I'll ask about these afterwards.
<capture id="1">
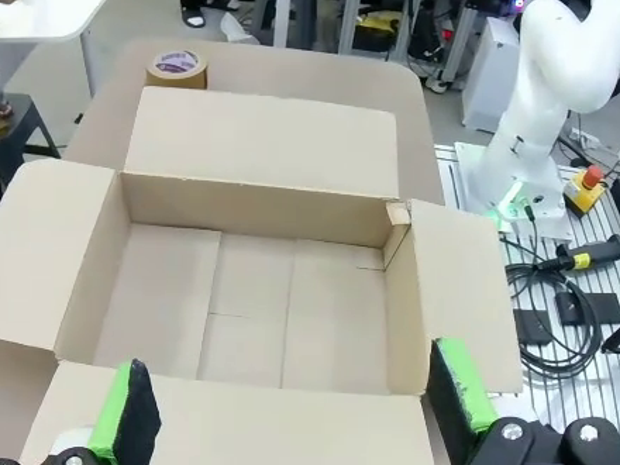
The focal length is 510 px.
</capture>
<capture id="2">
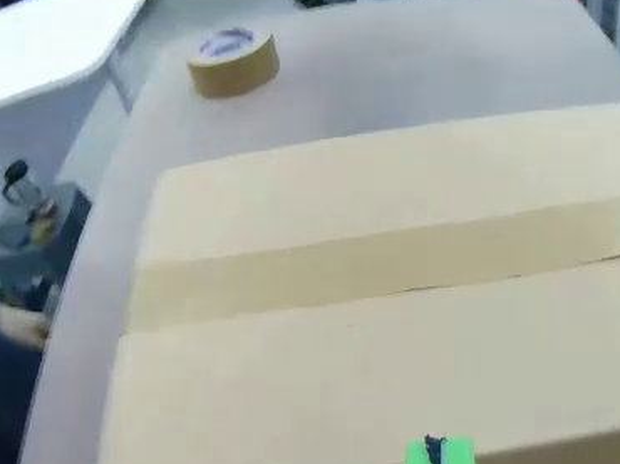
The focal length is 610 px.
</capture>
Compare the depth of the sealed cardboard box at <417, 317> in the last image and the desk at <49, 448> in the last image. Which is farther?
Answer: The desk, it's more distant.
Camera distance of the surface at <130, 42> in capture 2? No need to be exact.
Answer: 331 cm from the camera.
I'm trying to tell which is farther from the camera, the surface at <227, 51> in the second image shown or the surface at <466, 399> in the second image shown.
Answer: The surface at <227, 51> in the second image shown, by depth.
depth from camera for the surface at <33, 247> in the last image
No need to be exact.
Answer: Roughly 142 cm.
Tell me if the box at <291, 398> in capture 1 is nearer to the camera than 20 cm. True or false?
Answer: False
